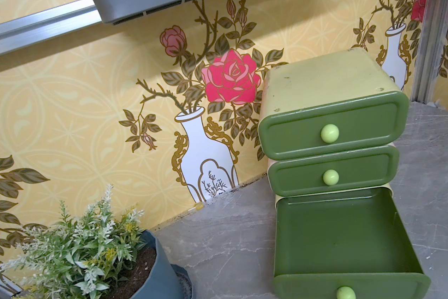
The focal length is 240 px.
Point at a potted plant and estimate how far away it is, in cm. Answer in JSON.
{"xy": [97, 262], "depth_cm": 28.0}
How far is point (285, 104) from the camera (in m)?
0.343
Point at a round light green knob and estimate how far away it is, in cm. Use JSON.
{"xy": [344, 293], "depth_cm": 30.3}
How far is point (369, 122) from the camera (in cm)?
31.7
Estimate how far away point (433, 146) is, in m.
0.533
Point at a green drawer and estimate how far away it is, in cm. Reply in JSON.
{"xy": [363, 166], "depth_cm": 34.4}
